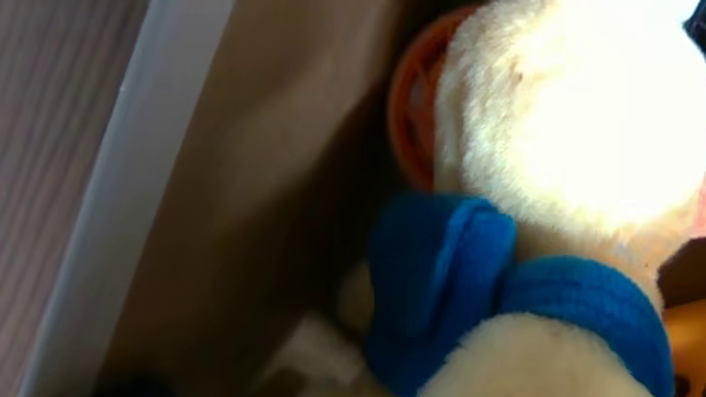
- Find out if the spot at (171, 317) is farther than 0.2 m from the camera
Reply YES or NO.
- NO
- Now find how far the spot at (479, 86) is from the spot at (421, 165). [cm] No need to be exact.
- around 5 cm
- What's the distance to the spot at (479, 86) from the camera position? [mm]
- around 89 mm
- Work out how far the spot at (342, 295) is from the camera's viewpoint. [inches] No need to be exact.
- around 6 in
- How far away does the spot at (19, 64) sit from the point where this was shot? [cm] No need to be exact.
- around 21 cm
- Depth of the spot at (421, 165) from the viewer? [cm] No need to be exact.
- around 13 cm
